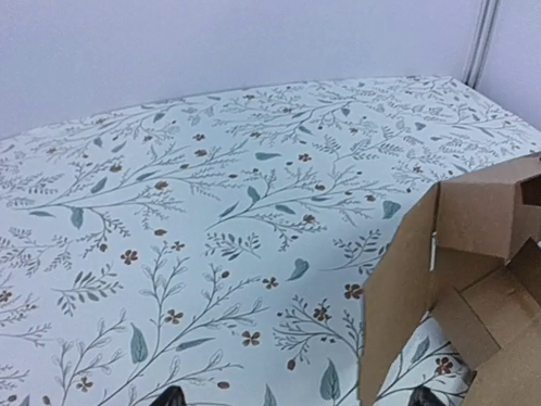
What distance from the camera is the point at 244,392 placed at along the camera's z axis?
0.739 feet

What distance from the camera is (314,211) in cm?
37.0

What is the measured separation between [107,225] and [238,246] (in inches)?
5.40

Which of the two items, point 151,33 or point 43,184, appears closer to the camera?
point 43,184

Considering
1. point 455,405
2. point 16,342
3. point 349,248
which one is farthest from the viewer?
point 349,248

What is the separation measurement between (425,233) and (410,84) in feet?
1.854

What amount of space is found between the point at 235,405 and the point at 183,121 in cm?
40.1

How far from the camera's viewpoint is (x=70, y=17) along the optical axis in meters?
0.431

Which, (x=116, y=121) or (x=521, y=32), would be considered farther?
(x=521, y=32)

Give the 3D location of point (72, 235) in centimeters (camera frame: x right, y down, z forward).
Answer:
(-19.8, 3.0, 33.3)

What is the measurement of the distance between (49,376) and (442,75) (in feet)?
2.855

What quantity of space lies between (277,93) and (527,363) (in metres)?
0.515

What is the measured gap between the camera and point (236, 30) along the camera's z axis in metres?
0.540

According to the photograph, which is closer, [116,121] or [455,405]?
[455,405]

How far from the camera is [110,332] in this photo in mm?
255

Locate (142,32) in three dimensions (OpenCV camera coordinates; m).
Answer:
(-0.191, -0.252, 0.488)

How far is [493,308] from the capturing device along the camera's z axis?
254 mm

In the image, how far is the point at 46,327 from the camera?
9.93 inches

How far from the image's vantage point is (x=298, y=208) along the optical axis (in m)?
0.371

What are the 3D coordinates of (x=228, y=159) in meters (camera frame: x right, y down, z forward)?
(-0.050, -0.052, 0.439)

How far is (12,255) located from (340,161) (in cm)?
38.3

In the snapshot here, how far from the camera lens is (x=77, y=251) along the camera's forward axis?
12.52 inches

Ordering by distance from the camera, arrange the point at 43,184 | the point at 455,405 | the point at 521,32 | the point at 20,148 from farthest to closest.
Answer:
the point at 521,32 > the point at 20,148 > the point at 43,184 > the point at 455,405
